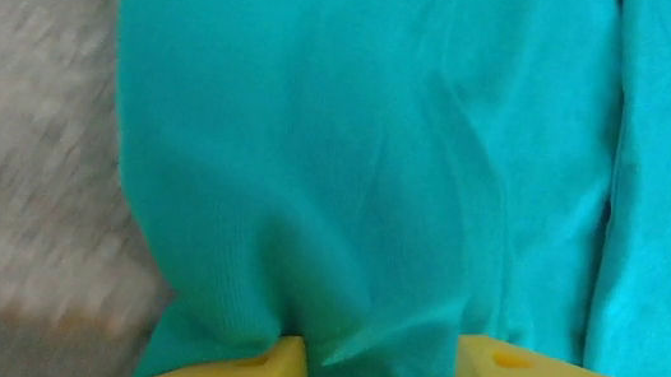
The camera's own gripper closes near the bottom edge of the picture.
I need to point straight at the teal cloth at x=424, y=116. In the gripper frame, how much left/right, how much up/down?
Right 1.0 cm, then up 3.5 cm
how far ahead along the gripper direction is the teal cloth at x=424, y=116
3.9 cm
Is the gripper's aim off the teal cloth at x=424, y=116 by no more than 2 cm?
No
